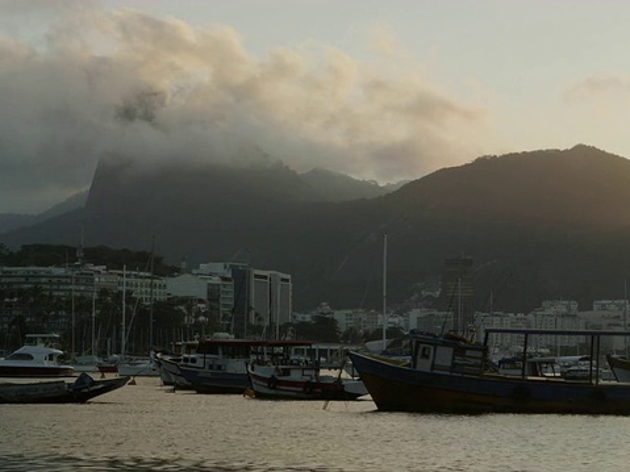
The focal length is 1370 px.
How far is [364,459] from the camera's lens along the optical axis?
63251 millimetres

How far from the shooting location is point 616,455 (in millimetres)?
68098

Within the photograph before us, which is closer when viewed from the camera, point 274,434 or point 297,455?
point 297,455

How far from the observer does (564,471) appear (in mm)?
59975

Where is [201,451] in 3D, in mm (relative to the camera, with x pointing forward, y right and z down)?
(67074, -5546, 10575)

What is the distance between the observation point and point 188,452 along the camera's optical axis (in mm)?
66187

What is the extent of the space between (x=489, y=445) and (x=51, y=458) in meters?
23.6

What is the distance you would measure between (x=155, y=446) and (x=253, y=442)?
5775mm

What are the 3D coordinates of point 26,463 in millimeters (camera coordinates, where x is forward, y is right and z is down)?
(58357, -12321, 9734)

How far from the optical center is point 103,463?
2336 inches

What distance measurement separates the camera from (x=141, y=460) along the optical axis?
2402 inches

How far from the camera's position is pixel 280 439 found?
74534 millimetres

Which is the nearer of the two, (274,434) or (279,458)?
(279,458)

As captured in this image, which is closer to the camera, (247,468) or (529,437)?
(247,468)

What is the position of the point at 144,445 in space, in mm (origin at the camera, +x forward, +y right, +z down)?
(70377, -8803, 10768)

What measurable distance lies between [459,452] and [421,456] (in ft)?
11.3

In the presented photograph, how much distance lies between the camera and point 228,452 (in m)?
66.4

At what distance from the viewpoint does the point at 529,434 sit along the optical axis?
7923cm

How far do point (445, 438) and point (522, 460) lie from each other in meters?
11.3

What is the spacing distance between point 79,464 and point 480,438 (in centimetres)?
2594

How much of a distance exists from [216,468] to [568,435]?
1131 inches
